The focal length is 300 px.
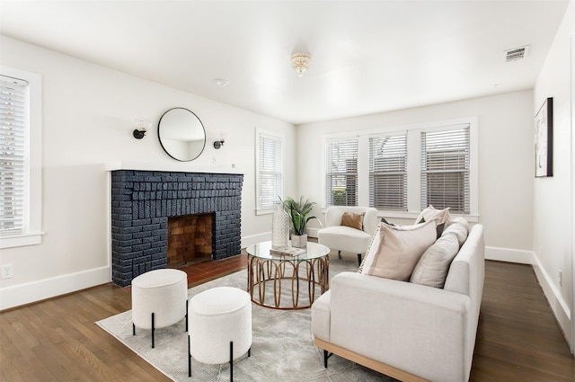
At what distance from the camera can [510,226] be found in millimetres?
4324

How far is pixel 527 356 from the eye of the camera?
1986 mm

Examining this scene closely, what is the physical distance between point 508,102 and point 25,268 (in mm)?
6227

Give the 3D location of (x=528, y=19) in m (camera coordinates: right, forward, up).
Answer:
(1.97, 2.43, 1.40)

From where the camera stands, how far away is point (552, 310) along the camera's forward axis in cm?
265

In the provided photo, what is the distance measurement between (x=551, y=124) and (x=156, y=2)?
353 centimetres

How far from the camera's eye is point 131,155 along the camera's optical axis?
3.69 m

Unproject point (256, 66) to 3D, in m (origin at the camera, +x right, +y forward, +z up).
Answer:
(-0.35, 3.36, 1.40)

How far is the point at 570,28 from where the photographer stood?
2.20m

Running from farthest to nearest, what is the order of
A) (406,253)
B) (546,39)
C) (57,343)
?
1. (546,39)
2. (57,343)
3. (406,253)

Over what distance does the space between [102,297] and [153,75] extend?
257 centimetres

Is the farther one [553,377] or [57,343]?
[57,343]

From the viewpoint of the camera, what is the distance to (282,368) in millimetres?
1835

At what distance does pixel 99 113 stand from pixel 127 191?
94 centimetres

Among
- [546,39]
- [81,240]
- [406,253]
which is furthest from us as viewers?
[81,240]

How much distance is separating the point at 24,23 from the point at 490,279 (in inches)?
210

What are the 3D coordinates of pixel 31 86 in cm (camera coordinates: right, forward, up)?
(-245, 285, 100)

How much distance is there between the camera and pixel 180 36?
2.68 m

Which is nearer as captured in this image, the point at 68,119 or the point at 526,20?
the point at 526,20

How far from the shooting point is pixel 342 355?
67.7 inches

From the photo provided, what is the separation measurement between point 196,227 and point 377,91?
3.34m

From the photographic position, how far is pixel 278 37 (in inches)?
106

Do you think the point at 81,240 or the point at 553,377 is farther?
the point at 81,240
